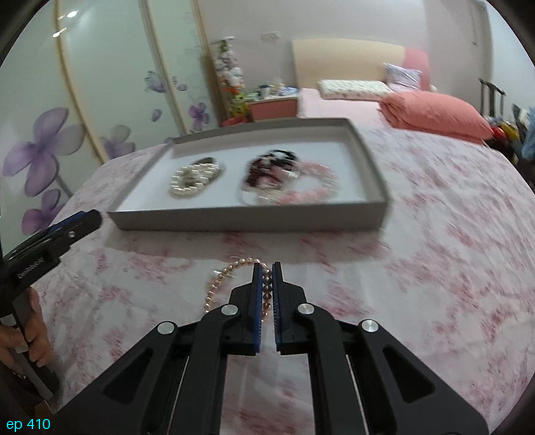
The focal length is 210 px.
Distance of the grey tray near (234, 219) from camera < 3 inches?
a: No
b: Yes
a
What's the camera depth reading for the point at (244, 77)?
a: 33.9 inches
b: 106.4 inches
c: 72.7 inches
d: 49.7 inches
c
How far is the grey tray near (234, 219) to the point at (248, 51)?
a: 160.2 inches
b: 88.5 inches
b
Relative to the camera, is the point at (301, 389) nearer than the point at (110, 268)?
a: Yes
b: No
a
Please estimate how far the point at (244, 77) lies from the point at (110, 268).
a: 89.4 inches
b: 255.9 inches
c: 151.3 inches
a
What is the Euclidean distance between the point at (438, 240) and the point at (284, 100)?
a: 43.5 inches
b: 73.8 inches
b
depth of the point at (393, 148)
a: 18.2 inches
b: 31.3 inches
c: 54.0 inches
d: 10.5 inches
d
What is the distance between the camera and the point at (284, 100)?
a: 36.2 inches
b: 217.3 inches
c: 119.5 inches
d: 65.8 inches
d
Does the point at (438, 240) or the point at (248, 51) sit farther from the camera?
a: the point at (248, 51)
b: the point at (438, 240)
a
